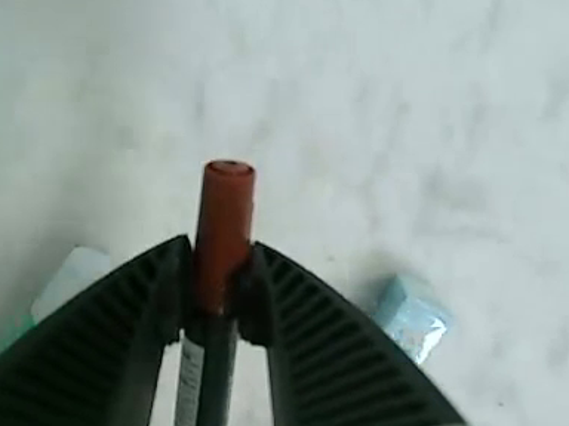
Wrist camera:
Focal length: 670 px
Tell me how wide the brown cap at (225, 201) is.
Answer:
1.0 centimetres
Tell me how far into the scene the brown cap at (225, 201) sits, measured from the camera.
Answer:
12.7 centimetres
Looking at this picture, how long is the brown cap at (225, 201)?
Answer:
3.0 centimetres
